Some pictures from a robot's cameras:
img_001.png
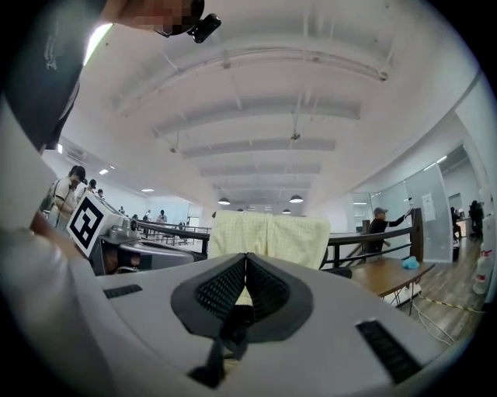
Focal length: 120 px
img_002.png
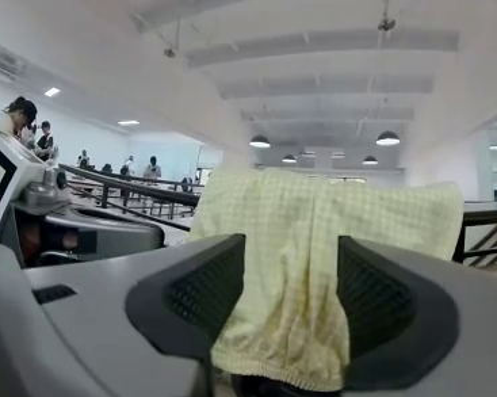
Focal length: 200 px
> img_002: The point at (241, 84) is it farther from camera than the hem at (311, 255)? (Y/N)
Y.
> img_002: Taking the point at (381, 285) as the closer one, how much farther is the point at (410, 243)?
Close to 0.2 feet.
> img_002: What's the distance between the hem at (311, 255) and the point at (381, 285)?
That's roughly 0.2 feet.
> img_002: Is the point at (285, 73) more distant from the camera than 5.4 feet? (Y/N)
Y.
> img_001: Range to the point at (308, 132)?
The camera is 9.2 feet from the point at (308, 132).
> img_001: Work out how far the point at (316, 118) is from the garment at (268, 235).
Straight line: 10.9 feet.
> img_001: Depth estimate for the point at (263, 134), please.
The depth is 10.3 feet.
